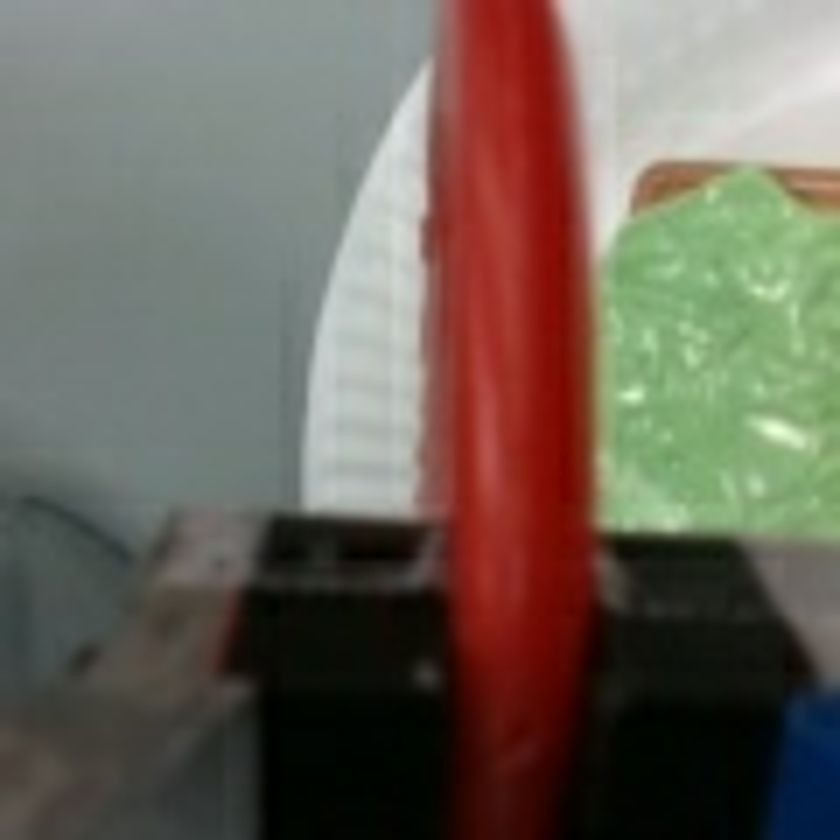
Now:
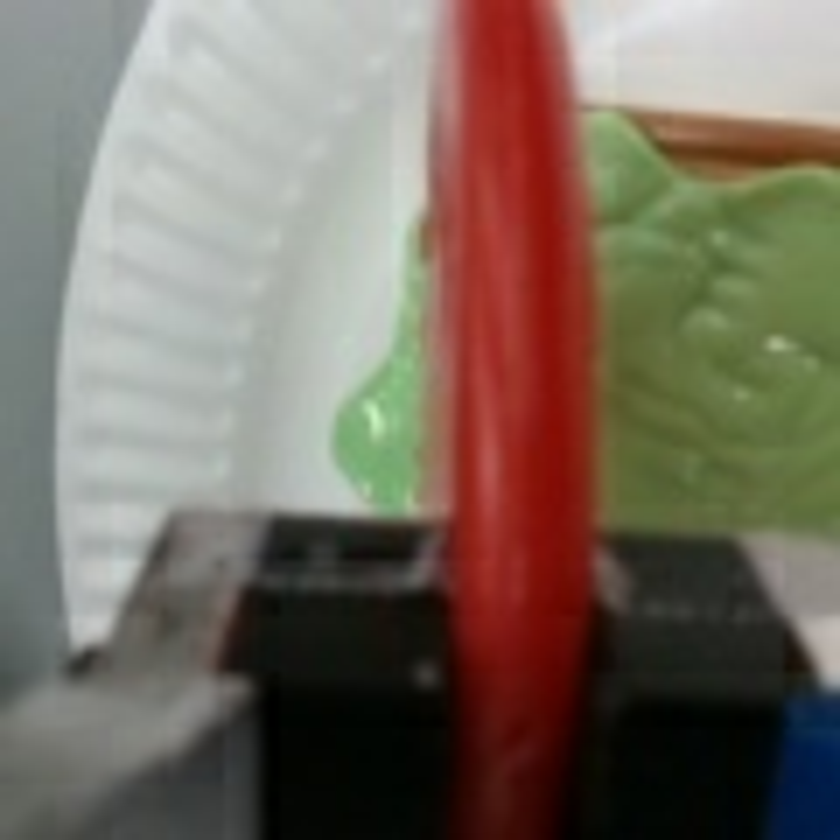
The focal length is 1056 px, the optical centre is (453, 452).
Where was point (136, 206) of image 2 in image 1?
[378, 251]
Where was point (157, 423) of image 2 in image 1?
[385, 415]
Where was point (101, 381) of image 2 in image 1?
[343, 384]
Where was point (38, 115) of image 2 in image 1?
[276, 191]
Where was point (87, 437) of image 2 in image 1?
[330, 427]
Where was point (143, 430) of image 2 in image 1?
[374, 421]
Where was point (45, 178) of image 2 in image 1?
[279, 239]
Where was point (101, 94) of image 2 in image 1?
[330, 174]
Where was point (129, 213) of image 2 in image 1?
[373, 256]
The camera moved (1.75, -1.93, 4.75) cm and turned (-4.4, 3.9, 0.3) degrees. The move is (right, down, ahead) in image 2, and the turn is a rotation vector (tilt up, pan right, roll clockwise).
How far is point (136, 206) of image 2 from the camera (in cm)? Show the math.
Same point in image 1: (378, 251)
Lens distortion: small
Corrected for the turn = (378, 251) rotated by (4.4, -3.9, -0.3) degrees = (302, 164)
Disparity in x = 302 − 136 = 166 px
Pixels from centre = 302 − 453 = -151 px
Depth = (focal length × move right − pixels from centre × move ahead) ÷ disparity = (1056 × 1.75 − (-151) × 4.75) ÷ 166 = (1848 − (-717.25)) ÷ 166 = 2565.25 ÷ 166 = 15.5 cm
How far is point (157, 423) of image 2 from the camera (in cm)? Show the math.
Same point in image 1: (385, 415)
Lens distortion: small
Corrected for the turn = (385, 415) rotated by (4.4, -3.9, -0.3) degrees = (311, 333)
Disparity in x = 311 − 157 = 154 px
Pixels from centre = 311 − 453 = -142 px
Depth = (focal length × move right − pixels from centre × move ahead) ÷ disparity = (1056 × 1.75 − (-142) × 4.75) ÷ 154 = (1848 − (-674.5)) ÷ 154 = 2522.5 ÷ 154 = 16.4 cm
